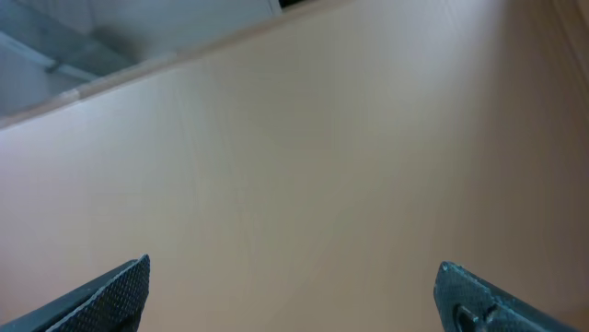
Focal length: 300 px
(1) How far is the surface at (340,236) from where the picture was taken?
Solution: 63.6 centimeters
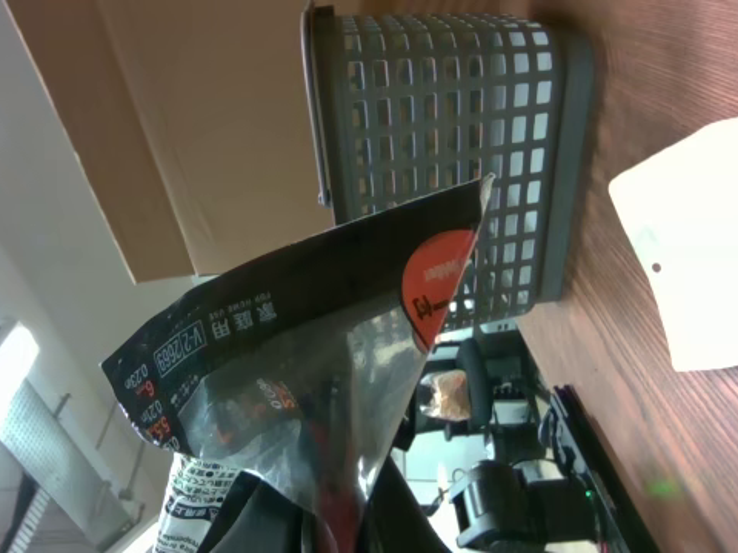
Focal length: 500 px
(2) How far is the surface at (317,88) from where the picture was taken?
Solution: 45.3 centimeters
